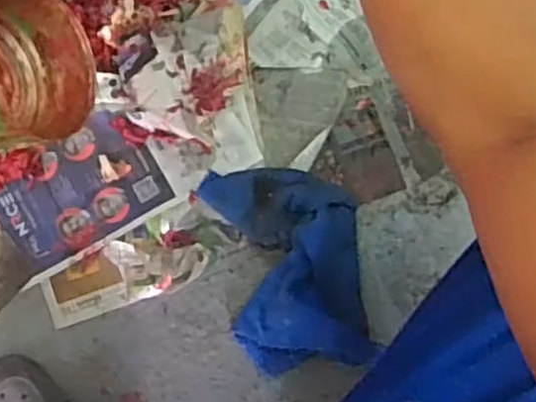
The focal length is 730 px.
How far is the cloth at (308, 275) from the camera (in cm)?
87.4
